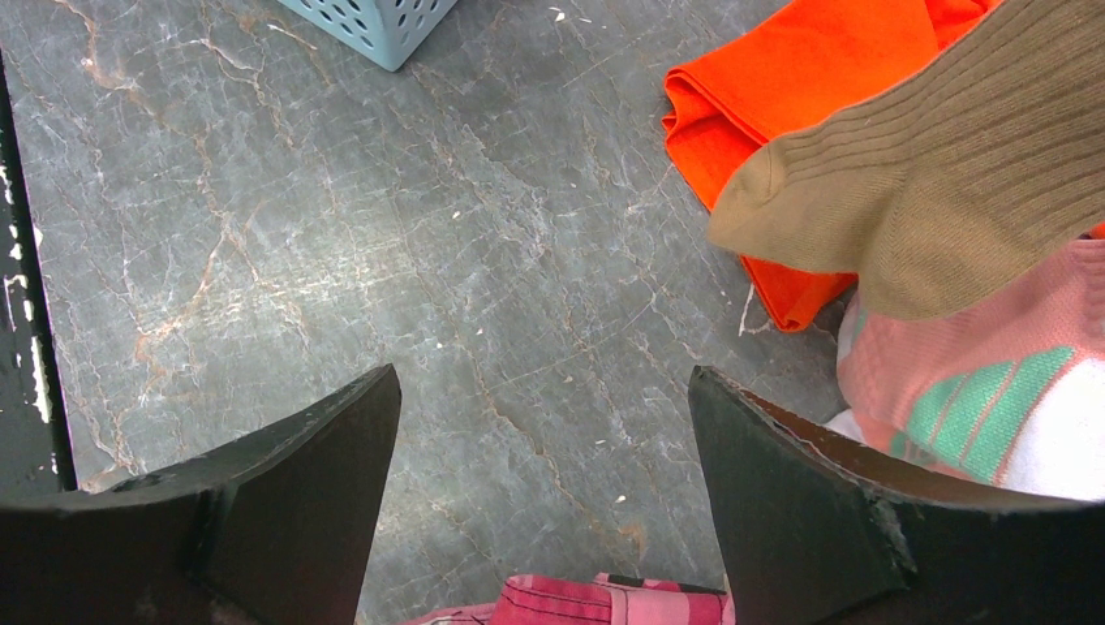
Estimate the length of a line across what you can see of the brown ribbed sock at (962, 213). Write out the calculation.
Real size ≈ 7.3 cm
Edge pixels: (889, 91), (1005, 283)
Apparent size = √((1005 - 889)² + (283 - 91)²) = 224 px
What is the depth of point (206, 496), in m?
0.066
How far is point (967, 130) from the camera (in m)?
0.157
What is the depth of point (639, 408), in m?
0.326
